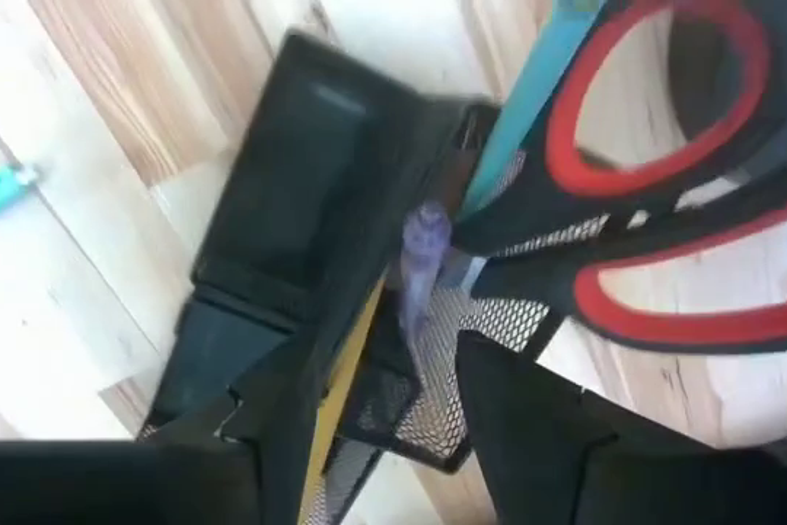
1. Left or right: which way must the jaws travel to line up with the teal pen near column 516, row 108?
right
2. wrist camera: gripper needs up or down to point at the teal pen near column 516, row 108?
up
